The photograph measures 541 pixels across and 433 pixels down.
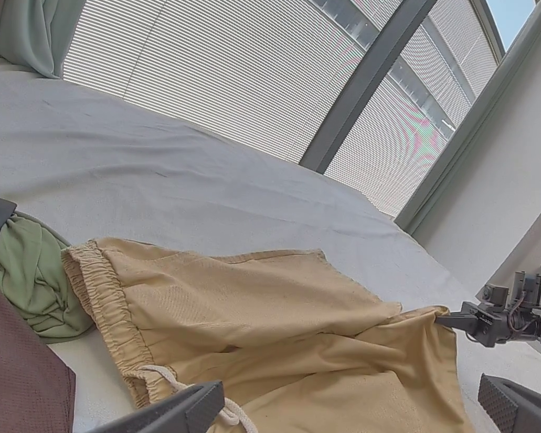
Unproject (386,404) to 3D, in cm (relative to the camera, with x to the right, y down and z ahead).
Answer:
(13.2, 23.3, 26.5)

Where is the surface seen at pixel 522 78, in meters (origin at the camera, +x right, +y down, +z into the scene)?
(1.889, -1.203, 1.444)

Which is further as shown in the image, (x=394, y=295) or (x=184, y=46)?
(x=184, y=46)

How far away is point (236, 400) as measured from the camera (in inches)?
8.64

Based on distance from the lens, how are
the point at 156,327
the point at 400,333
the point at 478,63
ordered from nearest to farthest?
the point at 156,327 < the point at 400,333 < the point at 478,63

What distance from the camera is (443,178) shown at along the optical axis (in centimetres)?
182.6

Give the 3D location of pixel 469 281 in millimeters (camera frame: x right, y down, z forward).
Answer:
(1444, 465, 1601)

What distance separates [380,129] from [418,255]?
0.89 metres

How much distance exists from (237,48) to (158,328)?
4.012 ft

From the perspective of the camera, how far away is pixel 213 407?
83 millimetres

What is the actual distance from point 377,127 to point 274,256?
1.38 m

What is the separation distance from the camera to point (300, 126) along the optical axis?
1.49 meters

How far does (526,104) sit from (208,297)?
8.089 ft

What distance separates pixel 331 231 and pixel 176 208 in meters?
0.44

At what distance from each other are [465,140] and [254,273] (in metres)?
2.08

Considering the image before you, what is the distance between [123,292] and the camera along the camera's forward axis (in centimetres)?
22.1

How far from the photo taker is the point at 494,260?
4.904 ft

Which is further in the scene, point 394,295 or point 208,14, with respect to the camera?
point 208,14

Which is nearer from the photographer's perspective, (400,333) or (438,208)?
(400,333)

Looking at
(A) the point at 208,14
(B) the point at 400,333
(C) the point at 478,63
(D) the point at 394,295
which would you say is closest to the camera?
(B) the point at 400,333

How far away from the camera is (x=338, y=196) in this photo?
1228mm

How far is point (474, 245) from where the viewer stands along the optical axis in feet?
5.34

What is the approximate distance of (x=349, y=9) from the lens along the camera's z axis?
3.865 ft
